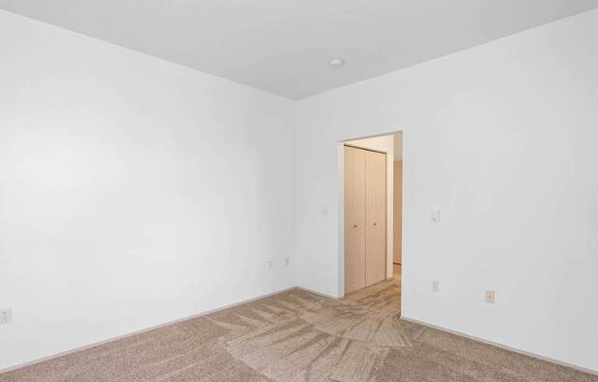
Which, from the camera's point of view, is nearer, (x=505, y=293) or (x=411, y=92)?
(x=505, y=293)

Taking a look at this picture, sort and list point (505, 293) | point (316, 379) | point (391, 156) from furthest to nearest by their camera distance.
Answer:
point (391, 156), point (505, 293), point (316, 379)

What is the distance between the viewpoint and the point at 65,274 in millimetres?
2672

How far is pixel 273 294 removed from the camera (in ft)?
14.0

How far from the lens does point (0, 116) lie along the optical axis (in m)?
2.42

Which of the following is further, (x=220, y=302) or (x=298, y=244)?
(x=298, y=244)

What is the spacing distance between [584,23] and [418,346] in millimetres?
2889

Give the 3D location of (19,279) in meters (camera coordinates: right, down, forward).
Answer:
(-2.18, 0.69, 2.47)

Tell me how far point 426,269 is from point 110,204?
316 centimetres

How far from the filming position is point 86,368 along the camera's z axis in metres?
2.42

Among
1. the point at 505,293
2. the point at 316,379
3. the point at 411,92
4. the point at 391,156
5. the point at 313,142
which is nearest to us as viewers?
the point at 316,379

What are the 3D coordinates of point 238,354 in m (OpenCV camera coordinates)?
(-0.51, 1.37, 2.64)

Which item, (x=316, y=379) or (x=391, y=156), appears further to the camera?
(x=391, y=156)

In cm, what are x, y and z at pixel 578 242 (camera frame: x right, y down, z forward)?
(215, 40, 243)

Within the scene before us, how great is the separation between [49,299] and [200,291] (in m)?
1.36

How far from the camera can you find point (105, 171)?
291 cm

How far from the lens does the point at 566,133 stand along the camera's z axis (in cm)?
249

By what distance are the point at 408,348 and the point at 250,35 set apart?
10.0 ft

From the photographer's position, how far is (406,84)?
11.3 ft

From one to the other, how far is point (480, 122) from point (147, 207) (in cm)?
329

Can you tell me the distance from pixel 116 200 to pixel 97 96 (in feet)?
3.12

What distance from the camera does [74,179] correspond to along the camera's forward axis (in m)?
2.73

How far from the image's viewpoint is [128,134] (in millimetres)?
3058
